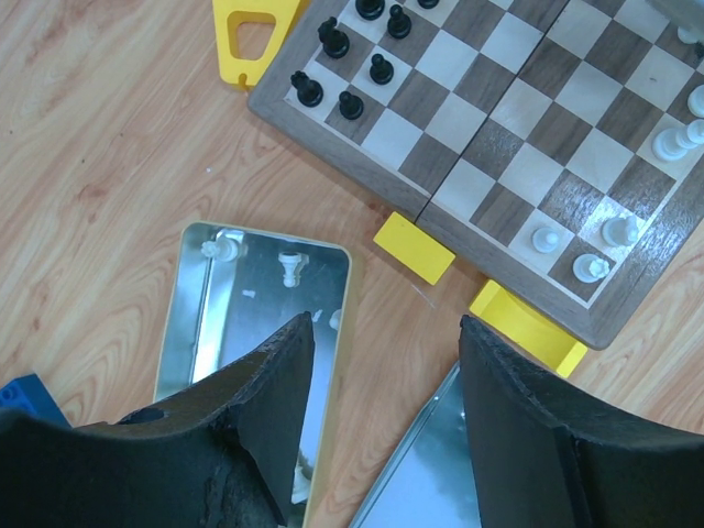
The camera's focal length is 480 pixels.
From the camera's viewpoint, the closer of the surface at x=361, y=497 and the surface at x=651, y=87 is the surface at x=651, y=87.
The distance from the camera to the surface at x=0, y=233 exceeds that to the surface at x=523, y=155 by 0.11 m.
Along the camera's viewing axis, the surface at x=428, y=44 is 0.31 m out.
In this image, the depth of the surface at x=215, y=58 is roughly 0.37 m.
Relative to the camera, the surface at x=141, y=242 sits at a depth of 0.38 m.
